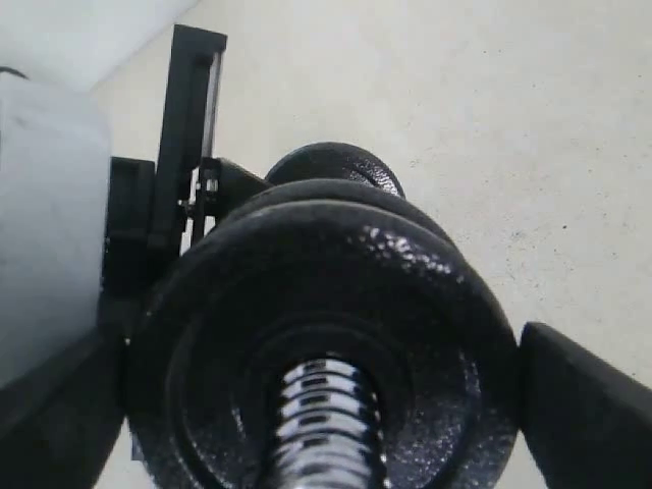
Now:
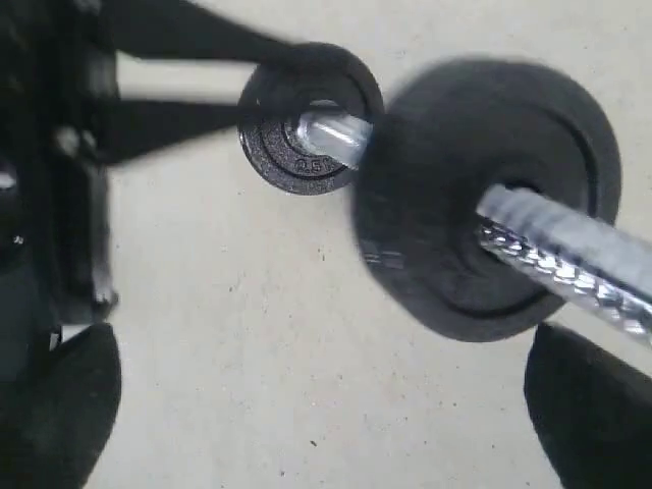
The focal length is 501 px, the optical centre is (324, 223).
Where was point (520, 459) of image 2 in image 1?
out of view
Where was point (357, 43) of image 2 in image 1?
[380, 142]
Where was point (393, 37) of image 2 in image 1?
[415, 138]
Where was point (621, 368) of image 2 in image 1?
on the gripper
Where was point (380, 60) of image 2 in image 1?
[403, 159]
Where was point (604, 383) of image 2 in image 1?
on the gripper
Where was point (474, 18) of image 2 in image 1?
[492, 126]
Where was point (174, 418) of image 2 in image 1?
out of view
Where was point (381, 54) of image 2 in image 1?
[404, 154]
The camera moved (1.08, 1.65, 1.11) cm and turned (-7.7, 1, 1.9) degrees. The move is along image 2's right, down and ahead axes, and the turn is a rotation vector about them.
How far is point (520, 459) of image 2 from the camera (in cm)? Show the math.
Same point in image 1: out of view, so can't triangulate
Estimated depth: about 22.2 cm
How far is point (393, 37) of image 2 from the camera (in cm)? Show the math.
Same point in image 1: (415, 138)
Lens distortion: small
Without the rotation = (415, 138) rotated by (7.7, -1, -1.9) degrees = (405, 64)
Disparity in y = 64 - 37 = 27 px
Pixels from centre = 64 - 223 = -159 px
Depth = (focal length * move down - pixels from centre * move ahead) / disparity = (501 * 1.65 - (-159) * 1.11) / 27 = (826.65 - (-176.49)) / 27 = 1003.14 / 27 = 37.2 cm
